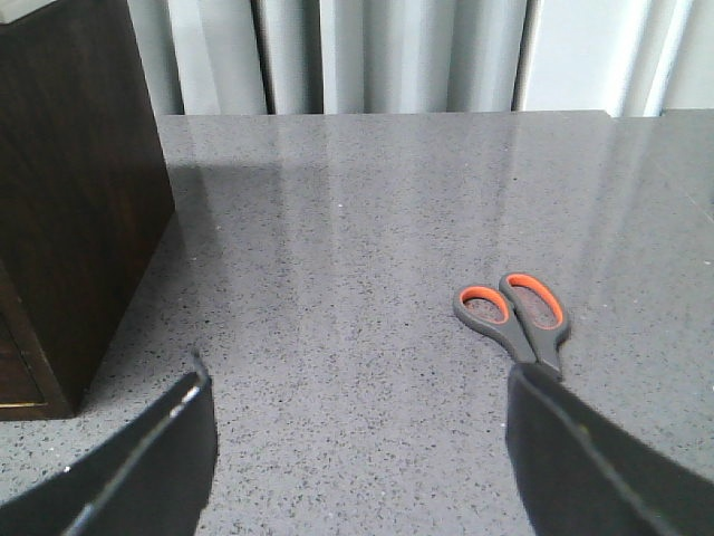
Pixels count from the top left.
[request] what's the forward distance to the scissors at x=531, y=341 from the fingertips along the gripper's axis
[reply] 22.8 cm
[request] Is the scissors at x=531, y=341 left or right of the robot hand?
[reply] right
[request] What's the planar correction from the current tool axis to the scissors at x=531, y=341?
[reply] right 11.8 cm, down 11.4 cm
